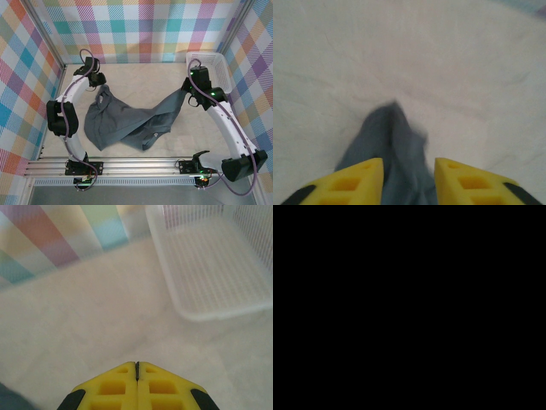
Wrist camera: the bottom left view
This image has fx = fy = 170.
When the spot at column 39, row 372 and the spot at column 171, row 274 are compared by camera distance, the farther is the spot at column 39, row 372.
Looking at the spot at column 184, row 348 and the basket seen at column 213, row 269, the one further back is the basket seen at column 213, row 269.
In camera coordinates, the spot at column 259, row 302 has a depth of 269 millimetres.
The spot at column 215, row 307 is at a depth of 381 millimetres.
In camera coordinates, the spot at column 117, row 294 has a depth of 461 millimetres.
The spot at column 22, row 376 sits 423 millimetres from the camera.
A string stretched from the spot at column 117, row 294 to the spot at column 215, row 307 would measure 247 millimetres.
